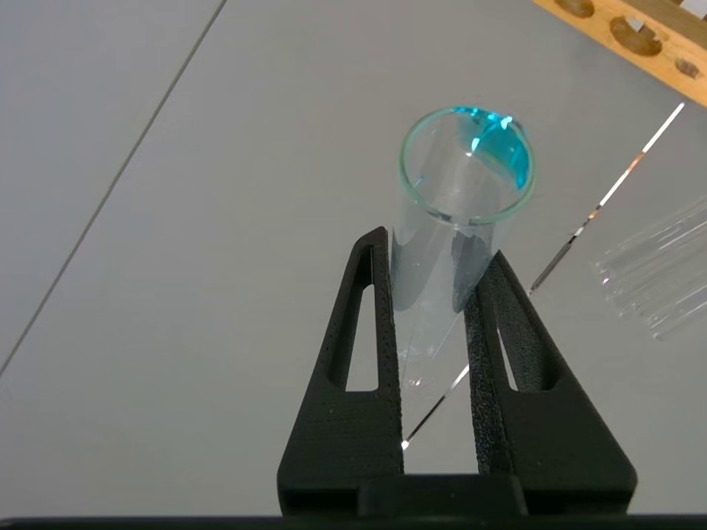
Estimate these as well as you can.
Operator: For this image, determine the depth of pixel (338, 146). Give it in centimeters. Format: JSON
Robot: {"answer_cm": 44.3}
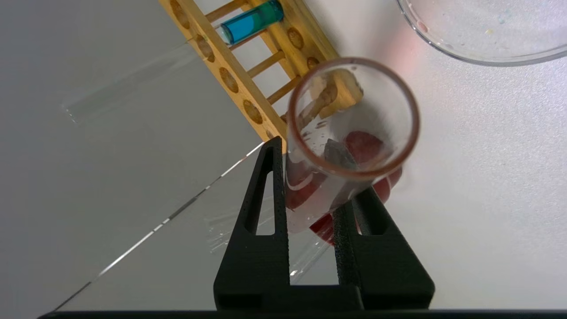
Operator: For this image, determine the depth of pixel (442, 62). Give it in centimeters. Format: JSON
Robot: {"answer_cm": 17.9}
